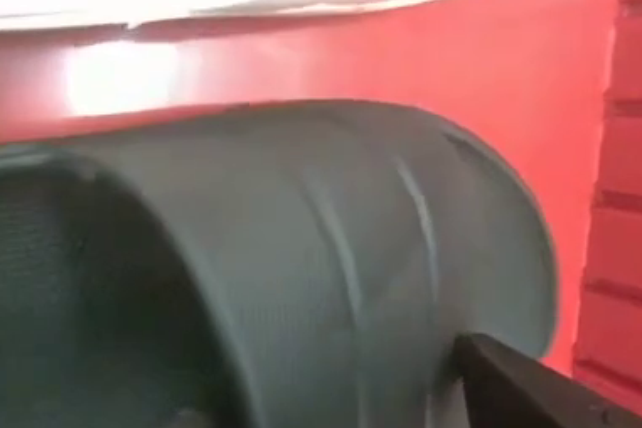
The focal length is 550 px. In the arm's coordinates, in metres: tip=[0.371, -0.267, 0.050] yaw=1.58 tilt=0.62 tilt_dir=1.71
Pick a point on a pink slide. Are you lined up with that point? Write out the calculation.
Pink slide: pixel (297, 71)
Spot straight below the gripper: (384, 352)
Error right in the image ≈ 0.007 m, after correcting for the viewing angle (in raw pixels, the point is left of the landing spot)
Error up in the image ≈ 0.055 m
Image right, in the arm's axes = (cos(yaw), sin(yaw)) = (cos(1.58), sin(1.58)) = (-0.009, 1.000)
Image up, in the arm's axes = (-sin(yaw), cos(yaw)) = (-1.000, -0.009)
Move = error right · image right + error up · image up = 0.007 · (-0.009, 1.000) + 0.055 · (-1.000, -0.009) = (-0.055, 0.007) m
New position = tip + move = (0.371, -0.267) + (-0.055, 0.007) = (0.316, -0.260) m
Length of the move = √((-0.055)² + 0.007²) = 0.055 m
Lined up (within 0.02 m)? 0.055 ≥ 0.02, so no
